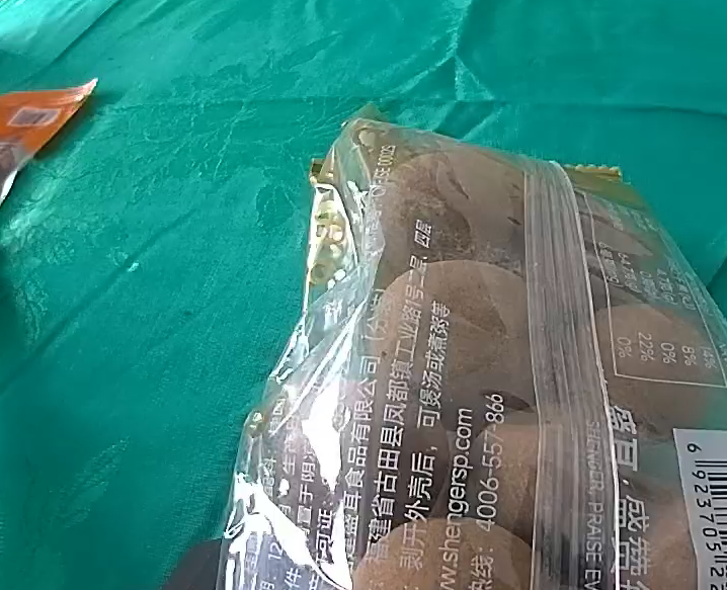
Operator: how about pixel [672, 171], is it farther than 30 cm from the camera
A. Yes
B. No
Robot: B
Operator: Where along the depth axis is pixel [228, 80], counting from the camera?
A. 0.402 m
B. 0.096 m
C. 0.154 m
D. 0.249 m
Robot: D
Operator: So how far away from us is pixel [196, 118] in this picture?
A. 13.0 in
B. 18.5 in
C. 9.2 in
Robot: C
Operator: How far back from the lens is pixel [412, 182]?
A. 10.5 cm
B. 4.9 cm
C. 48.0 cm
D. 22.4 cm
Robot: A
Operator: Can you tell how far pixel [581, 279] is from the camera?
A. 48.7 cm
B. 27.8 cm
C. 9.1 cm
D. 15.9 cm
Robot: C
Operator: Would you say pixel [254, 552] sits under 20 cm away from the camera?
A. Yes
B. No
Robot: A
